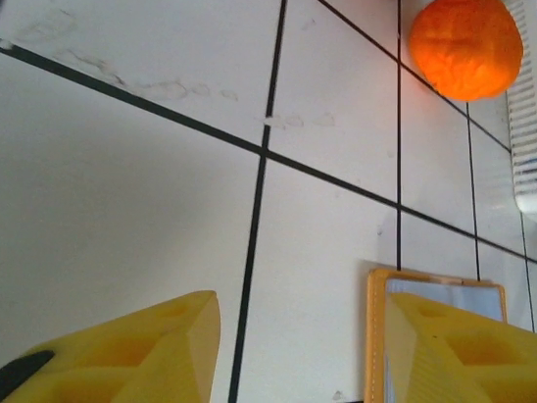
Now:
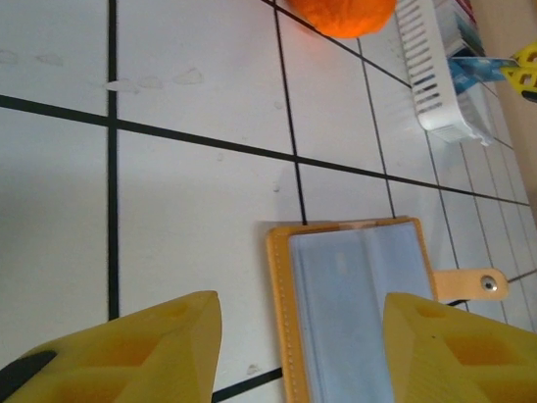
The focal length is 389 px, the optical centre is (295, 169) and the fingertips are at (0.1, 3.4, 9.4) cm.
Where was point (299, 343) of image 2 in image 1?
[382, 383]
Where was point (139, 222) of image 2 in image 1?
[270, 241]
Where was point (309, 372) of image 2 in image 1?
out of view
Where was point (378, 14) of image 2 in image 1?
[500, 82]
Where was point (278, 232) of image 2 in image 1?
[379, 273]
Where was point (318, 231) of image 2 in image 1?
[412, 279]
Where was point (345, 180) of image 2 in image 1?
[439, 235]
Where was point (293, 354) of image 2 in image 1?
[375, 391]
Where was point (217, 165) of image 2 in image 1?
[334, 201]
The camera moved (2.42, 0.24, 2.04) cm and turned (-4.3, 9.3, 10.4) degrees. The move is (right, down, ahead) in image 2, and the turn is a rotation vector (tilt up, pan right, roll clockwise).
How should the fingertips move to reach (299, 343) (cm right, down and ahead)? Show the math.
In image 1: (382, 383)
Lens distortion: small
With the camera's turn undone = (382, 383) rotated by (4.3, -9.3, -10.4) degrees = (348, 329)
Shift in x = 348 - 299 = 49 px
Pixels from centre = 348 - 295 = 53 px
Depth = (focal length · move right - pixels from centre · move ahead) / shift = (389 · 2.42 - 53 · 2.04) / 49 = (941.38 - 108.12) / 49 = 833.26 / 49 = 17.0 cm
Right of the camera = (x - centre x) · depth / focal length = (299 - 295) · 17.0 / 389 = 0.2 cm
Down from the camera = (y - centre y) · depth / focal length = (343 - 169) · 17.0 / 389 = 7.6 cm
Offset = (right, down, depth) - fingertips = (0.2, 7.6, 17.0) - (0.1, 3.4, 9.4) = (0.1, 4.2, 7.6) cm
Between the fingers? no
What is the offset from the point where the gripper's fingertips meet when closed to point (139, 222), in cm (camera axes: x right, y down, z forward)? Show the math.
In image 1: (270, 241)
Lens distortion: small
With the camera's turn undone = (270, 241) rotated by (4.3, -9.3, -10.4) degrees = (217, 222)
Shift in x = 217 - 139 = 78 px
Pixels from centre = 217 - 295 = -78 px
Depth = (focal length · move right - pixels from centre · move ahead) / shift = (389 · 2.42 - (-78) · 2.04) / 78 = (941.38 - (-159.12)) / 78 = 1100.5 / 78 = 14.1 cm
Right of the camera = (x - centre x) · depth / focal length = (139 - 295) · 14.1 / 389 = -5.7 cm
Down from the camera = (y - centre y) · depth / focal length = (222 - 169) · 14.1 / 389 = 1.9 cm
Offset = (right, down, depth) - fingertips = (-5.7, 1.9, 14.1) - (0.1, 3.4, 9.4) = (-5.8, -1.5, 4.7) cm
Between the fingers? no
